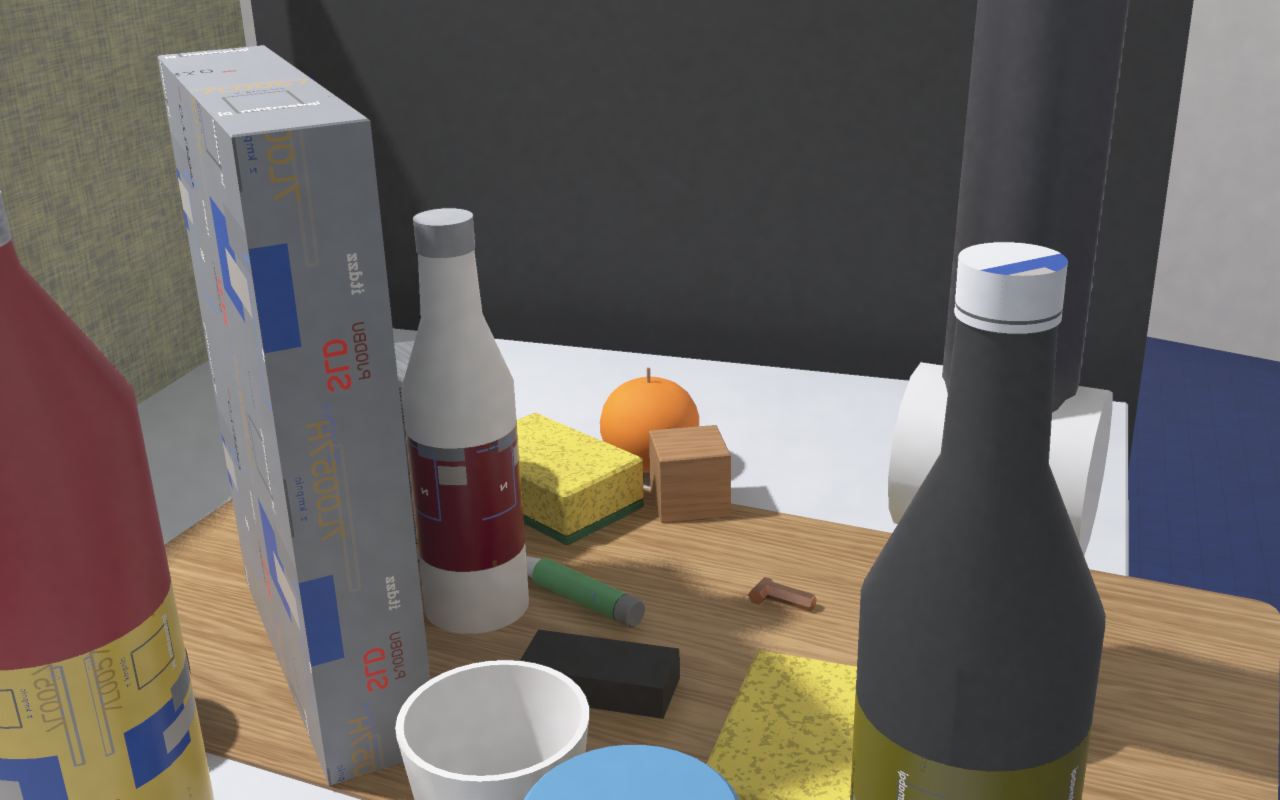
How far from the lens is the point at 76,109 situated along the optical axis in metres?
0.956

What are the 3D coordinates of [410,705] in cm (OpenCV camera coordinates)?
(-9.3, 12.3, 54.4)

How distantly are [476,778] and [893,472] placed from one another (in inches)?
9.29

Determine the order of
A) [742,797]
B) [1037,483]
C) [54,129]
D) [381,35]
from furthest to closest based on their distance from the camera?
1. [381,35]
2. [54,129]
3. [742,797]
4. [1037,483]

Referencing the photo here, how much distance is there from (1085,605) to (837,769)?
21.3 cm

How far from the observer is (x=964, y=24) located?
3.265 ft

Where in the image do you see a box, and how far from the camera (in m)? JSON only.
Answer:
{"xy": [305, 386], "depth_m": 0.558}

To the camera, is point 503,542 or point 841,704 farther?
point 503,542

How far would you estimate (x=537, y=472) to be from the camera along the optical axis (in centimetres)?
84.7

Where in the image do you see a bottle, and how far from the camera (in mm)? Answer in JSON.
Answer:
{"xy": [462, 441], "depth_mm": 701}

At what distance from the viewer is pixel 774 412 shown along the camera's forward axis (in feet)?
3.320

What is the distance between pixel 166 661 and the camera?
1.667ft

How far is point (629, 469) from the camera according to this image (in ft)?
2.806

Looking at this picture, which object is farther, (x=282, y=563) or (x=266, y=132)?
(x=282, y=563)

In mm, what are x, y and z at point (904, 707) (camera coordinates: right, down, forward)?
(82, 95, 415)

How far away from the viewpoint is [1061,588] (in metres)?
0.399

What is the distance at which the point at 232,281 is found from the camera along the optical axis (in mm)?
588

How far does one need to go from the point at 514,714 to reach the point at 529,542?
270 millimetres

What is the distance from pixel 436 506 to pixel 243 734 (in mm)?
149
